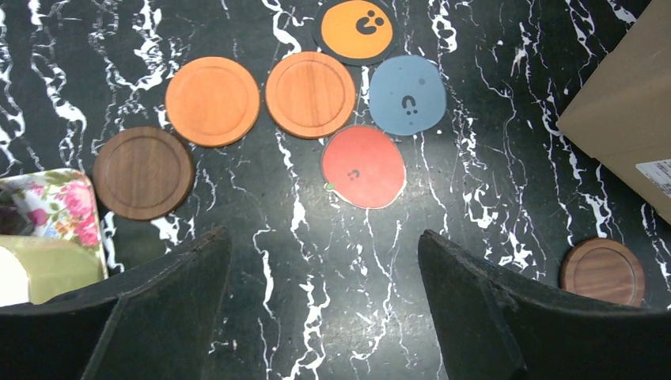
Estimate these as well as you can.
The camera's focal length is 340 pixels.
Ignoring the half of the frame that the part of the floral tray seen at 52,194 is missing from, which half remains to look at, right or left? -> Left
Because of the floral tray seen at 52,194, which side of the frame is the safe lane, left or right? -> Right
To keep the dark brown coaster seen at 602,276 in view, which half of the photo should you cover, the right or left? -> Left
